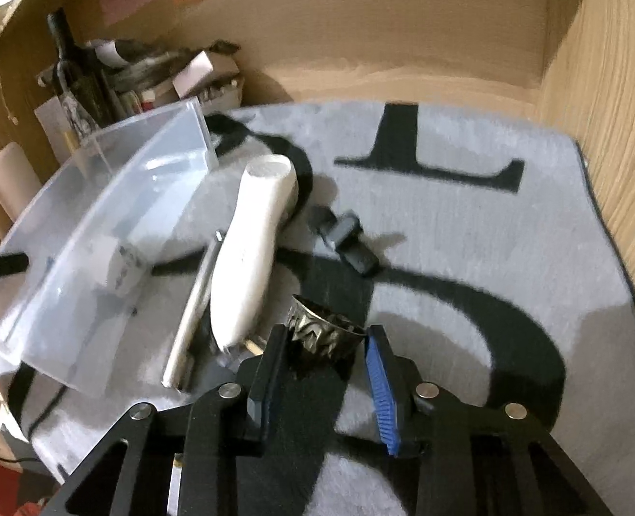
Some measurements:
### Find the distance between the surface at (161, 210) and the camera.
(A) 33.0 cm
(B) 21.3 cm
B

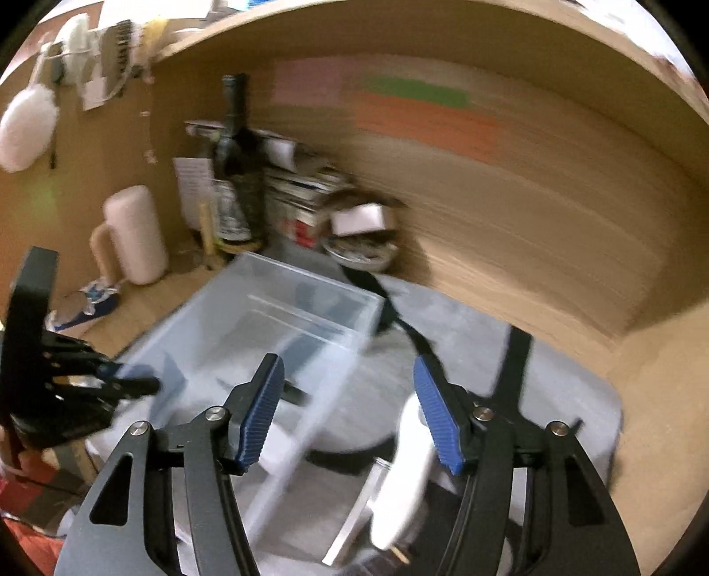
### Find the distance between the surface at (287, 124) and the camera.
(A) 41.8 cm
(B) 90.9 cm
A

